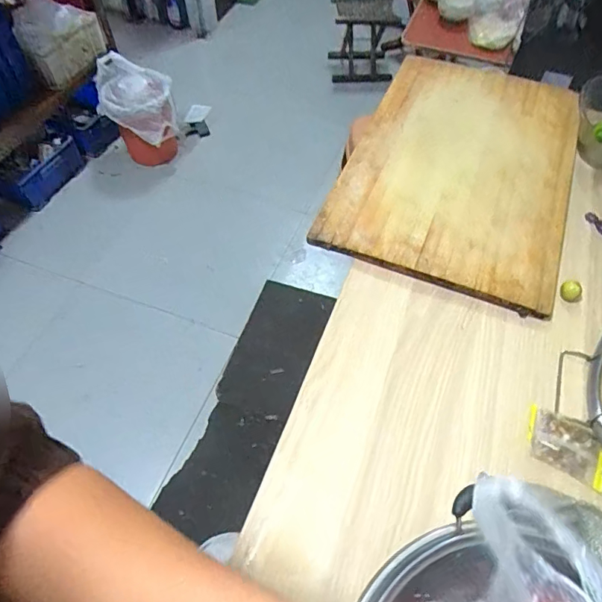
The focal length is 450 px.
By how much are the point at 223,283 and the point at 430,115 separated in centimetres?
95.0

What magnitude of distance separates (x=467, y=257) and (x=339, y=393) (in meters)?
0.286

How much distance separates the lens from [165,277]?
5.494ft

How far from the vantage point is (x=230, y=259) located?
1664mm

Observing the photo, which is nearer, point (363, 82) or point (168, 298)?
point (168, 298)

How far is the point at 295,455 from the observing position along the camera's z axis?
53.2 cm

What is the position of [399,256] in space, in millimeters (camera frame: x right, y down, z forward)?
(147, -67, 673)

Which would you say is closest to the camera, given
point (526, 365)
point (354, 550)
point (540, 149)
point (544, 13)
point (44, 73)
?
point (354, 550)

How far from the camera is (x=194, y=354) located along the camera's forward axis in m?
1.407

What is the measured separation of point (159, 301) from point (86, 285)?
24.3 cm

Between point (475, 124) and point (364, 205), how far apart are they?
1.076 feet

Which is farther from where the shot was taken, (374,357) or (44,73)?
(44,73)

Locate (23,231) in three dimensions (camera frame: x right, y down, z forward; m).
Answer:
(-1.044, -0.261, 1.715)

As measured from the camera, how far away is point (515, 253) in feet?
2.222

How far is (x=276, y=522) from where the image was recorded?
487 millimetres

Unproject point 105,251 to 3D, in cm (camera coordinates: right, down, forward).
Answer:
(-75.6, -19.0, 175.8)

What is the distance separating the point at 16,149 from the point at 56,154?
207mm

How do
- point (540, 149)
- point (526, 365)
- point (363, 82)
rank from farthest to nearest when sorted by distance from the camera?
point (363, 82) → point (540, 149) → point (526, 365)

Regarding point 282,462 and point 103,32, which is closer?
point 282,462

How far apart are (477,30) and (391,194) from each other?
53.18 inches

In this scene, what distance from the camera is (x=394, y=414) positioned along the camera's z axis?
22.08 inches

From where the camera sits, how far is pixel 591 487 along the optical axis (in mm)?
504

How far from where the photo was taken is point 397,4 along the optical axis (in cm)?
230.0
